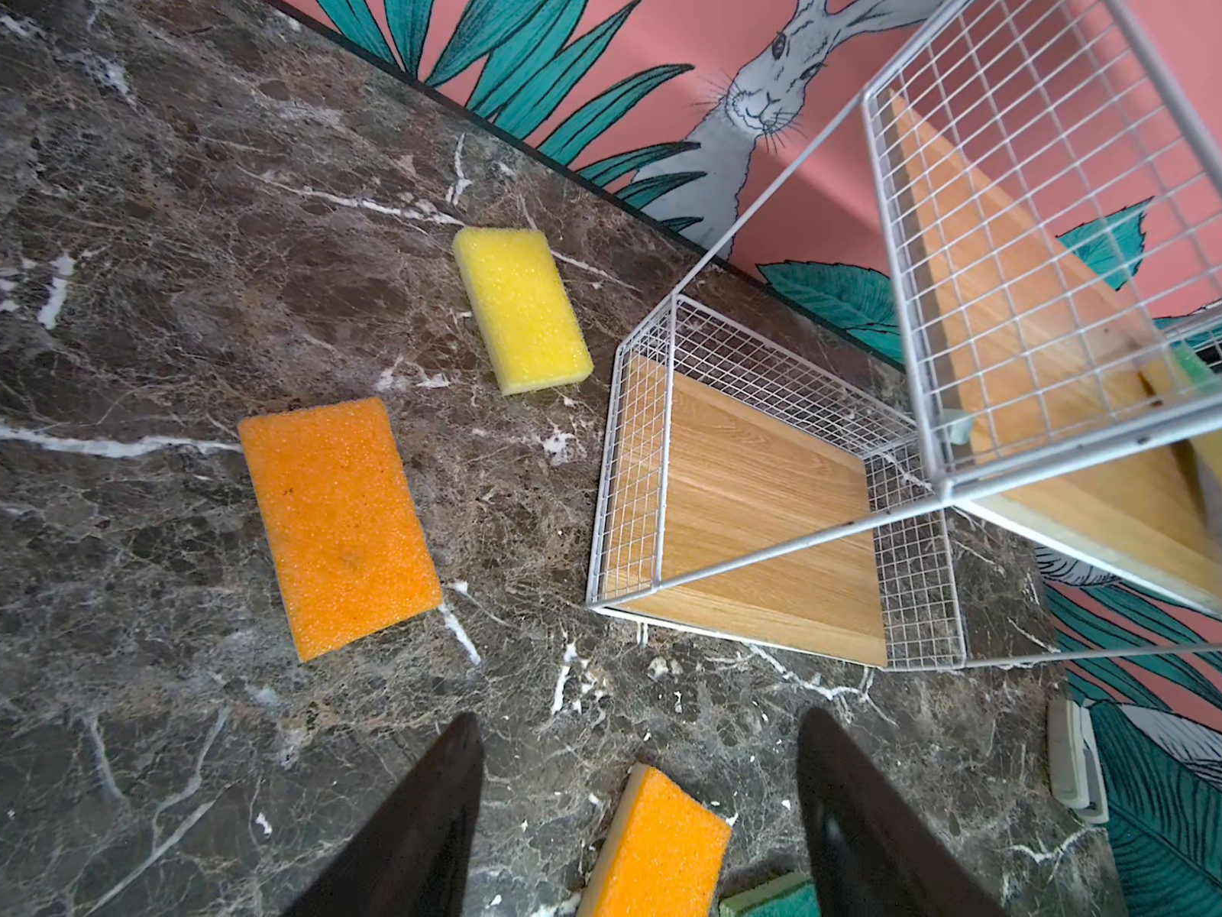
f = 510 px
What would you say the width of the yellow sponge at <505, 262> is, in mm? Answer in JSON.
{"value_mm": 69}
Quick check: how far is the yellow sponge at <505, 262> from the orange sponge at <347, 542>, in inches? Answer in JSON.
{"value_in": 8.2}
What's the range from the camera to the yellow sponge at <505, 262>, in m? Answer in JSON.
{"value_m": 0.373}
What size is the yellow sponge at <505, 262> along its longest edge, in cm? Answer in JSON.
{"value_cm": 11.7}
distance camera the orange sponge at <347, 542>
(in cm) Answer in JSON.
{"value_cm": 26.4}
